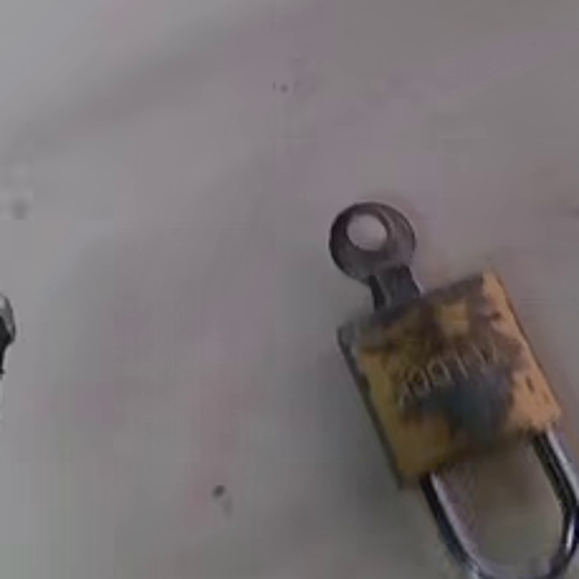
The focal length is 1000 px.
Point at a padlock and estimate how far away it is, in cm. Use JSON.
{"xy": [453, 385], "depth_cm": 12.7}
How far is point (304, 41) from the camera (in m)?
0.161
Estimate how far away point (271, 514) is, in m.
0.132
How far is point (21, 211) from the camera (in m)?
0.154
